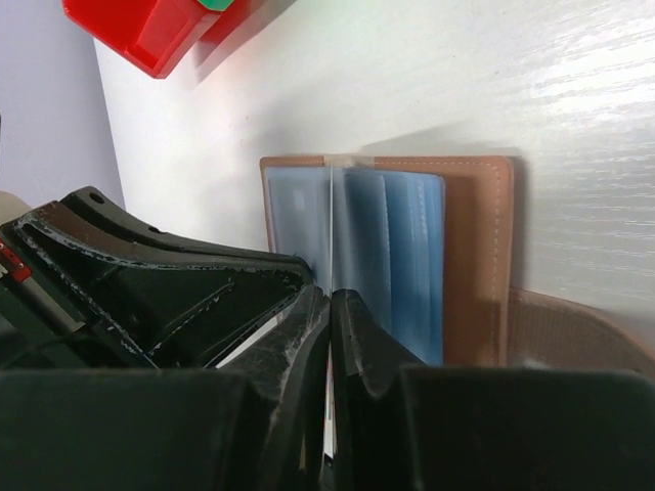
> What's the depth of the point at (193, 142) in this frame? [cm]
about 35.9 centimetres
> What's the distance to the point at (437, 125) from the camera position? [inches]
about 5.9 inches
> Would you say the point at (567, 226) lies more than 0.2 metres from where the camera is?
no
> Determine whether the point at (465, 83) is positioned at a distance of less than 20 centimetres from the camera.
yes
